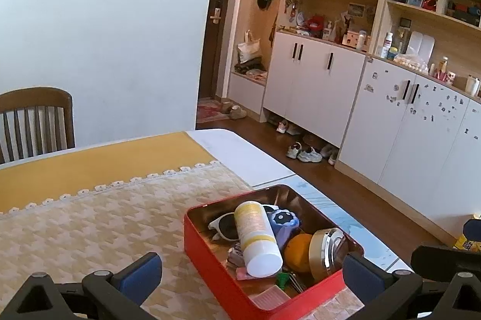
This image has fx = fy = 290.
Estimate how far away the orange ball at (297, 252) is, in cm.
38.7
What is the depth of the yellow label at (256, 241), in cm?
35.0
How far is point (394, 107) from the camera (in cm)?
176.3
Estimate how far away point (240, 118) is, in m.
2.938
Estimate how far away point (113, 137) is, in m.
1.266
